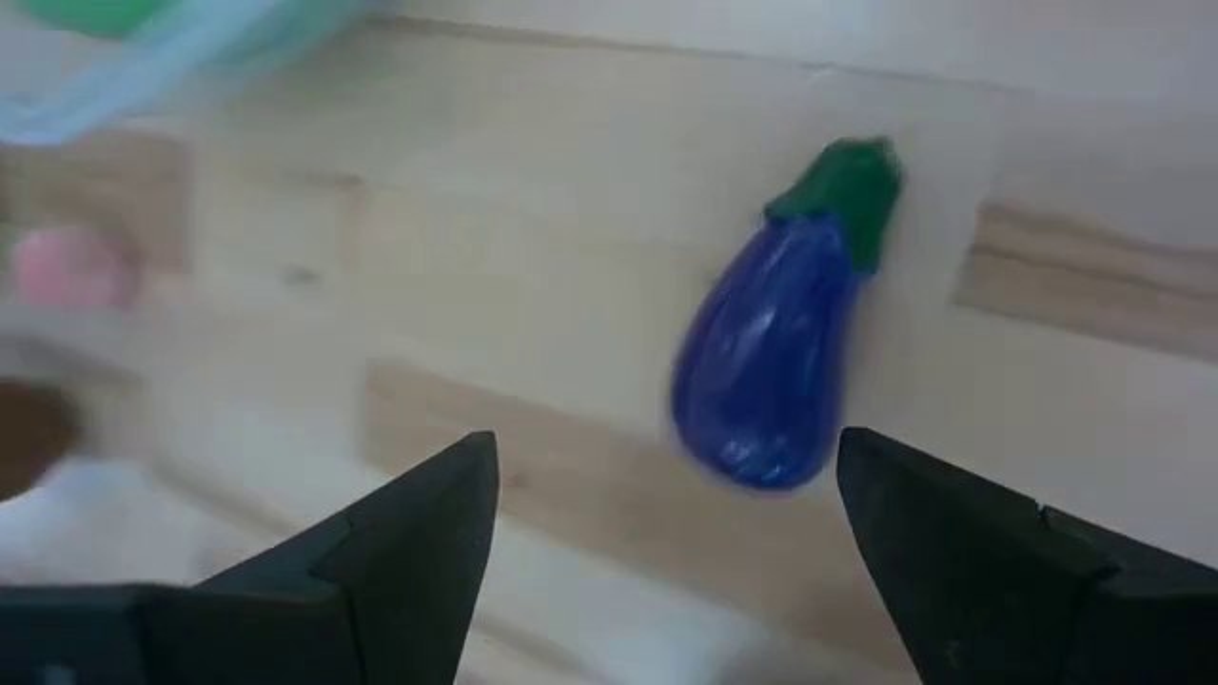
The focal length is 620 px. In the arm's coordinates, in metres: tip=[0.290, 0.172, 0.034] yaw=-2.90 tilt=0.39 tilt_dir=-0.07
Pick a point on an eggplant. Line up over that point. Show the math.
Eggplant: at (773, 352)
Where the gripper would land: (695, 417)
Error right in the picture ≈ 0.014 m
Error up in the picture ≈ 0.015 m
Picture right, in the arm's axes = (cos(yaw), sin(yaw)) = (cos(-2.90), sin(-2.90)) = (-0.971, -0.239)
Picture up, in the arm's axes = (-sin(yaw), cos(yaw)) = (0.239, -0.971)
Move = error right × picture right + error up × picture up = 0.014 × (-0.971, -0.239) + 0.015 × (0.239, -0.971) = (-0.010, -0.018) m
Goal = tip + move = (0.290, 0.172) + (-0.010, -0.018) = (0.280, 0.154) m
Length of the move = √((-0.010)² + (-0.018)²) = 0.021 m
Lined up already (within 0.02 m)? 0.021 ≥ 0.02, so no
